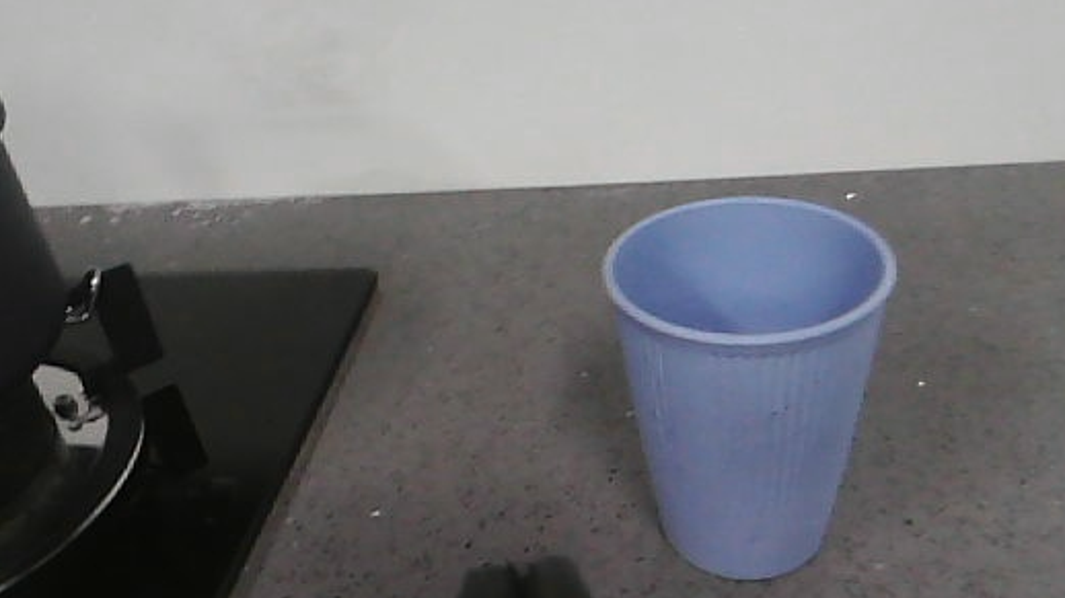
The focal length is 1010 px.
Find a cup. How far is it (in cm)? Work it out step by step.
Location: (751, 299)
Endpoints: (676, 546), (768, 199)
Apparent size = √((768 − 676)² + (546 − 199)²) = 359 px
Physical size ≈ 11.7 cm
Distance = focal length × physical size / apparent size = 1010 × 11.7 / 359 = 32.9 cm
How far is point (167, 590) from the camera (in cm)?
35.0
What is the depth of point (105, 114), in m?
0.585
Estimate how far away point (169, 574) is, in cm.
35.6
